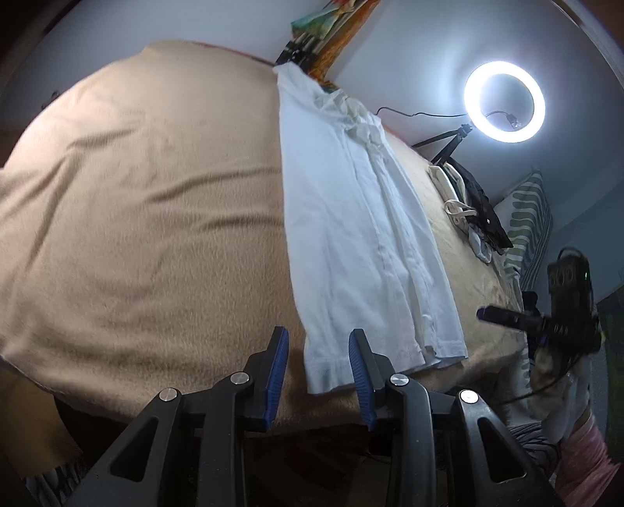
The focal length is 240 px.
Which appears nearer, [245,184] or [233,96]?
[245,184]

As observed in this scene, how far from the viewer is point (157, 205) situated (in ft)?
0.412

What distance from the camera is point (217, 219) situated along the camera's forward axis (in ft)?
0.480

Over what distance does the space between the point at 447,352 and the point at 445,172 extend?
49.5cm

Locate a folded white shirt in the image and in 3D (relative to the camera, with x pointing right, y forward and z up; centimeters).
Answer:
(363, 218), at (4.9, 23.3, 4.9)

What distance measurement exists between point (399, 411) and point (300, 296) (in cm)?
9.3

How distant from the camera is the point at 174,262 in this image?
0.391ft

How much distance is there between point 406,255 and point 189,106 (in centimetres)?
28.6

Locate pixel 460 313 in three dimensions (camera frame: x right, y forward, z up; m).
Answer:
(0.202, 0.283, -0.063)

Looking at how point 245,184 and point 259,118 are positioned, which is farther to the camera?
point 259,118

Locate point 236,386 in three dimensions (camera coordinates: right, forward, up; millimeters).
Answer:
(-26, 70, -40)

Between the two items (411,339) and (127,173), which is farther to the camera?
(411,339)

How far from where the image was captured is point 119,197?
11.2 cm

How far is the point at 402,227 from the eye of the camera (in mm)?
270

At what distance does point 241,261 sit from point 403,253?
0.179m

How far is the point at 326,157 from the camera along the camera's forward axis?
0.840 ft

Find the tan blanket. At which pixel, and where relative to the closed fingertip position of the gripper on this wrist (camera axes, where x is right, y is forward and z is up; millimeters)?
(137,215), offset (-109, -15, 68)

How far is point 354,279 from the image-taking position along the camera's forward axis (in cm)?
18.2

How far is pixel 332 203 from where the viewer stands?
21.6 cm
